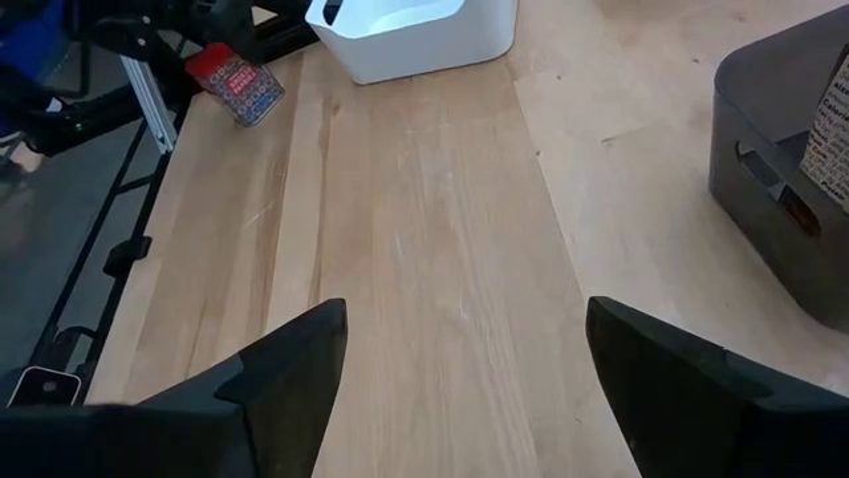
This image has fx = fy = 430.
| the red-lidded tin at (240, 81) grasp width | 2 inches |
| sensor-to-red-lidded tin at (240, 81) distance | 19 inches |
